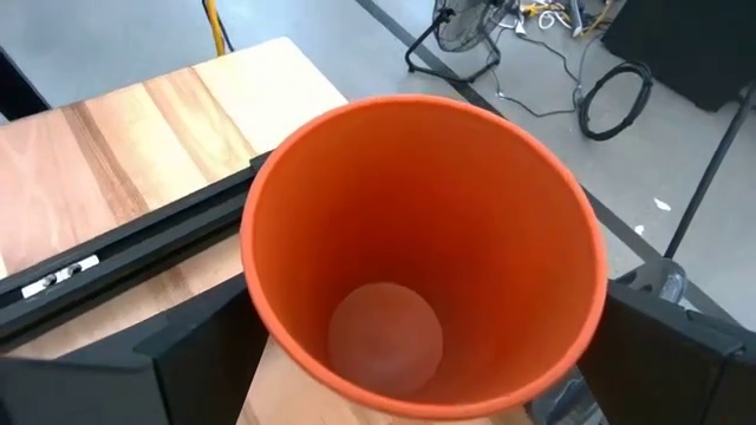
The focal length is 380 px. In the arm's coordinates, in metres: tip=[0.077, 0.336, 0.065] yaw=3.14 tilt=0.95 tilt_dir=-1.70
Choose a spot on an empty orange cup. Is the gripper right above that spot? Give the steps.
Empty orange cup: at (414, 294)
Going straight down, the gripper lands at: (383, 337)
Offset right in the image ≈ 0.012 m
Offset up in the image ≈ 0.018 m
Image right, in the arm's axes = (cos(yaw), sin(yaw)) = (cos(3.14), sin(3.14)) = (-1.000, 0.002)
Image up, in the arm's axes = (-sin(yaw), cos(yaw)) = (-0.002, -1.000)
Move = offset right * image right + offset up * image up = 0.012 * (-1.000, 0.002) + 0.018 * (-0.002, -1.000) = (-0.012, -0.018) m
Target = tip + move = (0.077, 0.336) + (-0.012, -0.018) = (0.065, 0.318) m
Distance to move = sqrt((-0.012)^2 + (-0.018)^2) = 0.022 m
Lined up (within 0.02 m)? 0.022 >= 0.02, so no
